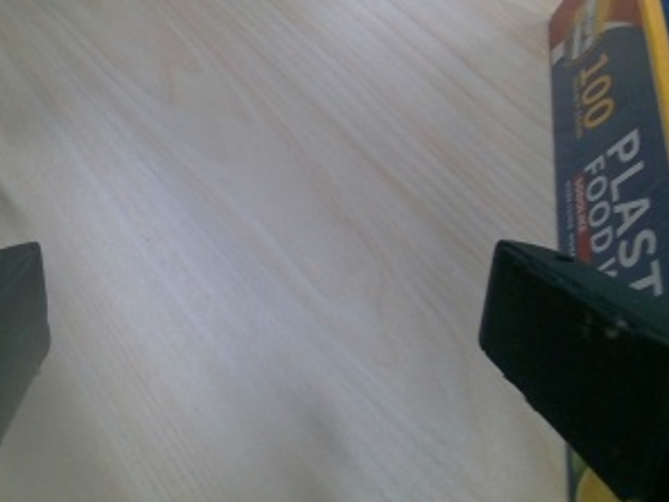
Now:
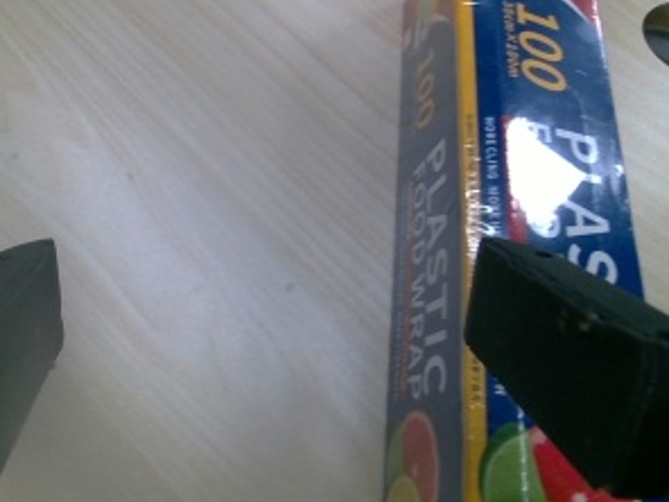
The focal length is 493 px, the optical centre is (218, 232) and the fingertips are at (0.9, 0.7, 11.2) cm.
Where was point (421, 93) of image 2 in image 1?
[589, 96]
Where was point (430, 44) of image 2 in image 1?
[601, 49]
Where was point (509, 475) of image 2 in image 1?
out of view
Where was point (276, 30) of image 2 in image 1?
[425, 36]
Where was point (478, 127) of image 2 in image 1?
out of view
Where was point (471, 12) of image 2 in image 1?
[662, 15]
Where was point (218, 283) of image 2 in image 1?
[384, 259]
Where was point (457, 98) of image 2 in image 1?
[656, 90]
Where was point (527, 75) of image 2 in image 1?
out of view
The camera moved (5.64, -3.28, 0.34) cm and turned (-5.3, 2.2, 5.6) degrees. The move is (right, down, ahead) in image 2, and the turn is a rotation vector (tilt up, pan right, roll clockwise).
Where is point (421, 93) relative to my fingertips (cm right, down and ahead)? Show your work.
Match in image 1: (589, 96)
Lens distortion: small
Without the rotation = (589, 96) rotated by (5.3, -2.2, -5.6) degrees = (555, 15)
Disparity in x = 555 - 421 = 134 px
Pixels from centre = 555 - 218 = 337 px
Depth = (focal length · move right - pixels from centre · move ahead) / disparity = (493 · 5.64 - 337 · 0.34) / 134 = (2780.52 - 114.58) / 134 = 2665.94 / 134 = 19.9 cm
Right of the camera = (x - centre x) · depth / focal length = (421 - 218) · 19.9 / 493 = 8.2 cm
Down from the camera = (y - centre y) · depth / focal length = (93 - 232) · 19.9 / 493 = -5.6 cm
Offset = (right, down, depth) - fingertips = (8.2, -5.6, 19.9) - (0.9, 0.7, 11.2) = (7.3, -6.3, 8.7) cm
Between the fingers? no
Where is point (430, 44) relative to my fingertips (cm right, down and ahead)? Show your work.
Match in image 1: (601, 49)
Lens distortion: small
Without the rotation = (601, 49) rotated by (5.3, -2.2, -5.6) degrees = (565, -36)
Disparity in x = 565 - 430 = 135 px
Pixels from centre = 565 - 218 = 347 px
Depth = (focal length · move right - pixels from centre · move ahead) / disparity = (493 · 5.64 - 347 · 0.34) / 135 = (2780.52 - 117.98) / 135 = 2662.54 / 135 = 19.7 cm
Right of the camera = (x - centre x) · depth / focal length = (430 - 218) · 19.7 / 493 = 8.5 cm
Down from the camera = (y - centre y) · depth / focal length = (44 - 232) · 19.7 / 493 = -7.5 cm
Offset = (right, down, depth) - fingertips = (8.5, -7.5, 19.7) - (0.9, 0.7, 11.2) = (7.6, -8.2, 8.5) cm
Between the fingers? no
